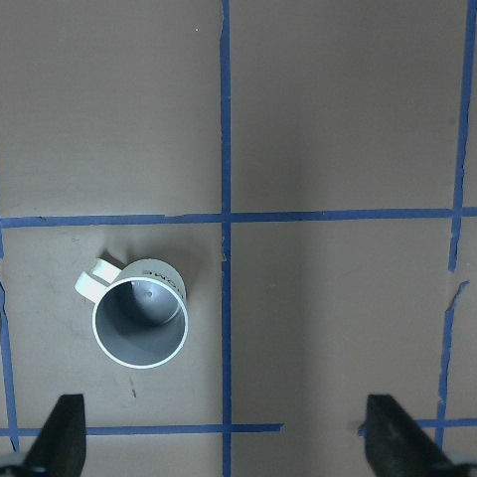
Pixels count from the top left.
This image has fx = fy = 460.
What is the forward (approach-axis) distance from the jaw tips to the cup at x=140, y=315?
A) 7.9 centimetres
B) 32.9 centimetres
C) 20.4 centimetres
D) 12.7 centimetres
B) 32.9 centimetres

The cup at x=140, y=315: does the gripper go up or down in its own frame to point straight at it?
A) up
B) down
B) down

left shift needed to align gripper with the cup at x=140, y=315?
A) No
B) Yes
B) Yes

